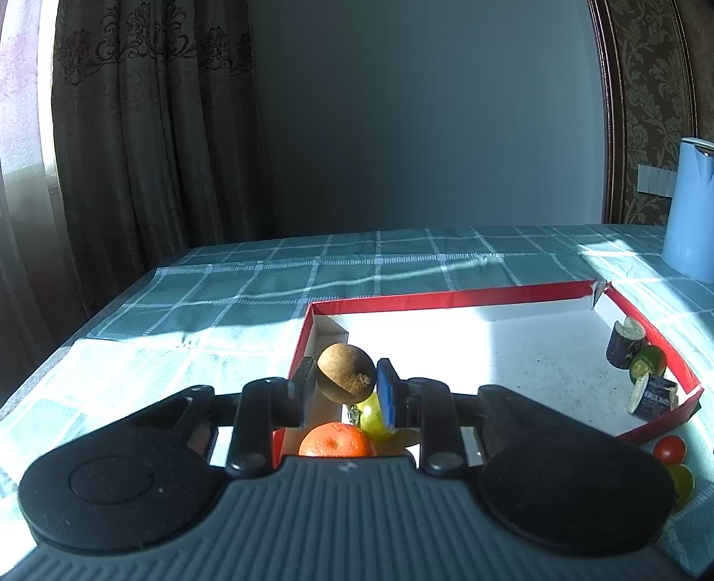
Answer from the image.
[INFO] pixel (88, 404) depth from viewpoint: 9.1 inches
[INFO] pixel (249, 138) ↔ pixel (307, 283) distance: 38.4 inches
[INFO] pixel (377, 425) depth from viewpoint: 7.5 inches
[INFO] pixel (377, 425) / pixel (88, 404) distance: 10.7 inches
